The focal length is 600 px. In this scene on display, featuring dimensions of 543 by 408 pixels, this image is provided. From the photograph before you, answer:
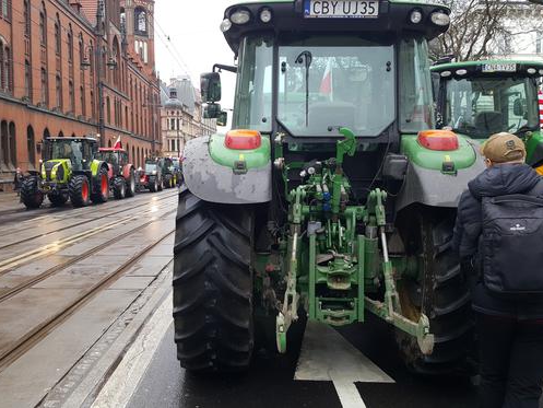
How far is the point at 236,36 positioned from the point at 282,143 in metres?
0.94

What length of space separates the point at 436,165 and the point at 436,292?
33.6 inches

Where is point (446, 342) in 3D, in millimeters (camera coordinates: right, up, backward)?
(1130, -898, -3902)

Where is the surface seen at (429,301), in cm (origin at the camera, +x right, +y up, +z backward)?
(104, -64, -396)

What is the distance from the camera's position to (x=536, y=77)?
33.3ft

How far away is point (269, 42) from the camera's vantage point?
15.2ft

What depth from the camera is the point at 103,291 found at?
24.5ft

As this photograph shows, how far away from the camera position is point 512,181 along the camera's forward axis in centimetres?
307

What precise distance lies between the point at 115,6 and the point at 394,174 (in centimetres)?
6304

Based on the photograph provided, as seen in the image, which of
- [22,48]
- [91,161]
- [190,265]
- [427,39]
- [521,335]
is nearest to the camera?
[521,335]

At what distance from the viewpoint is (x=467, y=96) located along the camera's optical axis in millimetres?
10474

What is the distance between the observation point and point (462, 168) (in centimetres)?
405

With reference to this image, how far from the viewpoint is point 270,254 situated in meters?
4.49

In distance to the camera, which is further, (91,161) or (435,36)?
(91,161)

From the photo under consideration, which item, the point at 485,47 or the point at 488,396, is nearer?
the point at 488,396

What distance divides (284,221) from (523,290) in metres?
2.11

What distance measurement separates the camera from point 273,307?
4.29m

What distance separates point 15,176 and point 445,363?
32507 millimetres

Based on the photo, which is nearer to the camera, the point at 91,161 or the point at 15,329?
the point at 15,329

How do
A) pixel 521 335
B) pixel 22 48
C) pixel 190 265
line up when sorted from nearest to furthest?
pixel 521 335, pixel 190 265, pixel 22 48

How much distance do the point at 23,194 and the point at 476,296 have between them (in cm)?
2080

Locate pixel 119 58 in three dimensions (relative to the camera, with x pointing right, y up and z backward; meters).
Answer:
(-16.14, 15.44, -62.95)

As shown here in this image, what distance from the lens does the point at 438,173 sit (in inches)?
159
